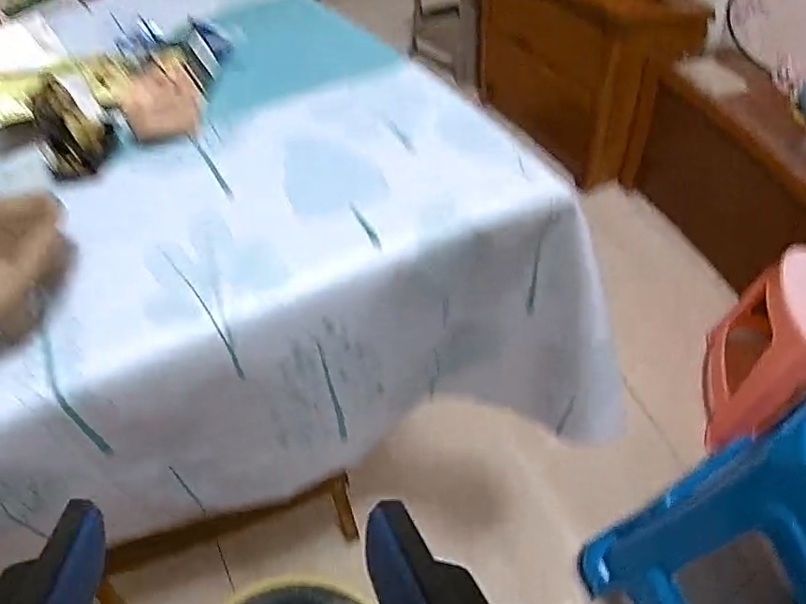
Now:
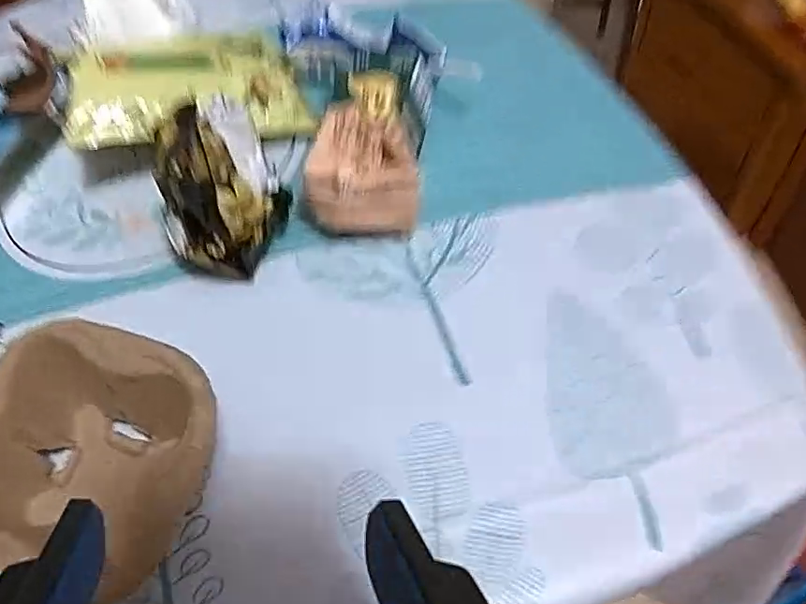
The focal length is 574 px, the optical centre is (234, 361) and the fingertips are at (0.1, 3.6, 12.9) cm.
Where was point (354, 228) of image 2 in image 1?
[157, 133]
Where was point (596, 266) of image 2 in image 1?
[330, 121]
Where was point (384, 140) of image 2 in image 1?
[173, 80]
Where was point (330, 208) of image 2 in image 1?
[141, 124]
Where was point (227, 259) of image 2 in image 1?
[80, 164]
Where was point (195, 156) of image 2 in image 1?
[51, 101]
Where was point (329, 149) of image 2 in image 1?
[135, 90]
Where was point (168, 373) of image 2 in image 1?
[40, 203]
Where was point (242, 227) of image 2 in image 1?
[83, 137]
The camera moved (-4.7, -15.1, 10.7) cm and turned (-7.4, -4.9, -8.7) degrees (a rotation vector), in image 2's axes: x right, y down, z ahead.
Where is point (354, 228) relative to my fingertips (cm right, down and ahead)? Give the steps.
Same point in image 1: (157, 133)
Lens distortion: too large to triangulate
Estimated depth ≈ 24.9 cm
Right of the camera ≈ 5.4 cm
Down from the camera ≈ -6.0 cm
Offset = (right, down, depth) − fingertips = (5.4, -6.0, 24.9) − (0.1, 3.6, 12.9) = (5.3, -9.6, 12.0) cm
Between the fingers? no
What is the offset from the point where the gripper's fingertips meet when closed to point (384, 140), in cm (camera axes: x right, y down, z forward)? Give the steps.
Same point in image 1: (173, 80)
Lens distortion: too large to triangulate
Estimated depth ≈ 24.8 cm
Right of the camera ≈ 7.0 cm
Down from the camera ≈ -10.3 cm
Offset = (right, down, depth) − fingertips = (7.0, -10.3, 24.8) − (0.1, 3.6, 12.9) = (6.9, -13.9, 11.9) cm
Between the fingers? no
